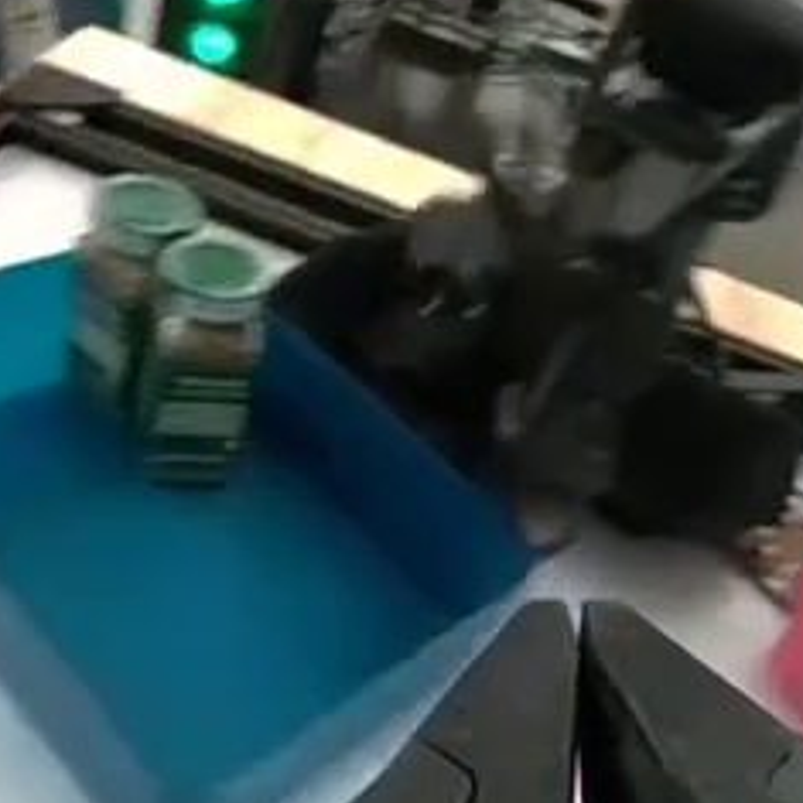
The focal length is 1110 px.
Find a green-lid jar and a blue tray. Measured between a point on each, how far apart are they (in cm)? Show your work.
Green-lid jar: at (148, 213), depth ~ 46.7 cm
Blue tray: at (210, 627), depth ~ 46.0 cm
Gap across the image ~ 17.6 cm
Depth gap = 46.7 - 46.0 = 0.7 cm
Straight-line distance = sqrt(gap across the image**2 + depth gap**2) = sqrt(17.6**2 + 0.7**2) = 17.6 cm
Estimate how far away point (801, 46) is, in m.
0.381
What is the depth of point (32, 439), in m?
0.501
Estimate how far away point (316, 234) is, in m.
0.670
